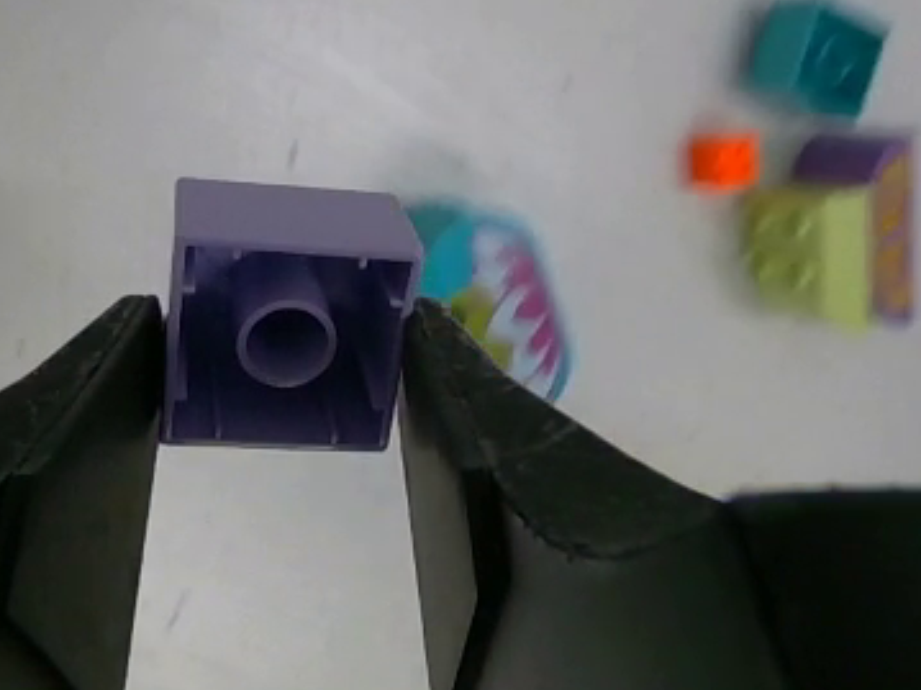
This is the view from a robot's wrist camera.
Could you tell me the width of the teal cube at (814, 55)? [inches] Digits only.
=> 1.5
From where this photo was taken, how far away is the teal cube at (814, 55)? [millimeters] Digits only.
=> 310
